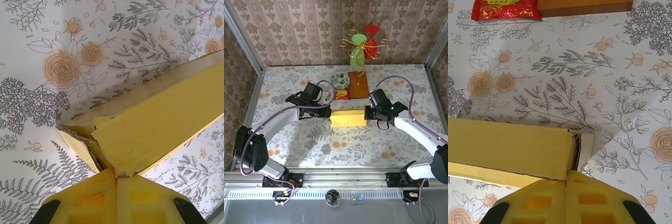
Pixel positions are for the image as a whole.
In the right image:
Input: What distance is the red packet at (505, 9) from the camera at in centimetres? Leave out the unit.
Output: 25
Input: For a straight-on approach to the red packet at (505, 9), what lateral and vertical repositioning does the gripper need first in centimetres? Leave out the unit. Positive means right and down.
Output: [-8, -9]
